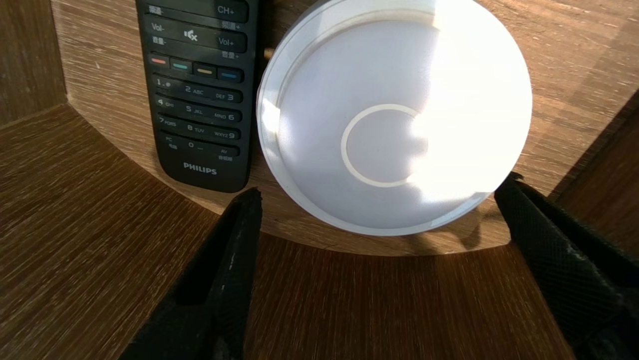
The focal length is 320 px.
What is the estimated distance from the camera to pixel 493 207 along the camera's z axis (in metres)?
0.171

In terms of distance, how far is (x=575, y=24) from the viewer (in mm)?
123

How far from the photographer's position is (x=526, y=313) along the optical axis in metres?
0.148

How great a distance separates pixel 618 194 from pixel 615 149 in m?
0.022

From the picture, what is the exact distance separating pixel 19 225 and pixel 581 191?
0.244 m

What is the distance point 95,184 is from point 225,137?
75 mm

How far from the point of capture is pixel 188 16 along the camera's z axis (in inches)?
4.76

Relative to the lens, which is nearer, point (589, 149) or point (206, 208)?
point (589, 149)

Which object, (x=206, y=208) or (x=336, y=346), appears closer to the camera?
(x=336, y=346)

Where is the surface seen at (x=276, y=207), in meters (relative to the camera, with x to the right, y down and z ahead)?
(-0.027, 0.015, 0.190)

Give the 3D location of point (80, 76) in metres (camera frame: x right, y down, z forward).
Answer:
(-0.122, -0.053, 0.161)

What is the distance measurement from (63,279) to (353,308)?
13.0 cm

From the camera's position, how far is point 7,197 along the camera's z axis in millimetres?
130

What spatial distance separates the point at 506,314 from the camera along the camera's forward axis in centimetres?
15.0

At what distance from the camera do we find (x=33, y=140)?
148 mm

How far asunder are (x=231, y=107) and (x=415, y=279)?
0.132 meters

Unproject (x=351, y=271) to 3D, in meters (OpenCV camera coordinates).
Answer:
(0.017, 0.052, 0.189)

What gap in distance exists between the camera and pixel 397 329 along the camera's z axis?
15.6cm

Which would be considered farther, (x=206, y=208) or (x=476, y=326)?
(x=206, y=208)

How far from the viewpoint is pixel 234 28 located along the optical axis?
122mm

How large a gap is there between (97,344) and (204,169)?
0.083m
